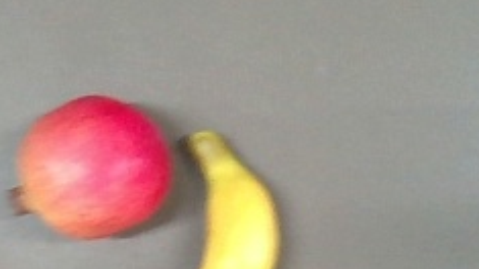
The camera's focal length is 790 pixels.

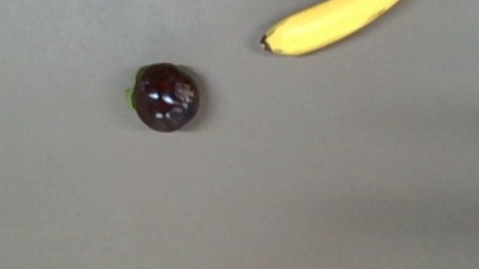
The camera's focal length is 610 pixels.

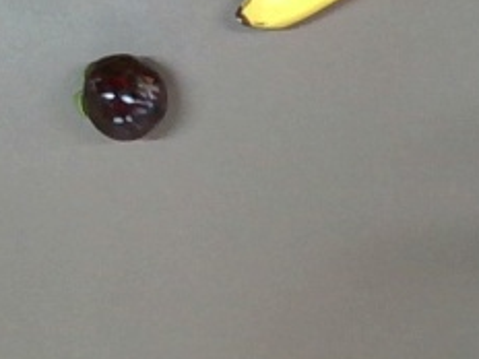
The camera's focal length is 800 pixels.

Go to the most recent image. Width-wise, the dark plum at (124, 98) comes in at 2.2 in.
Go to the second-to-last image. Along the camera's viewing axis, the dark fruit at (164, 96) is 20.6 in out.
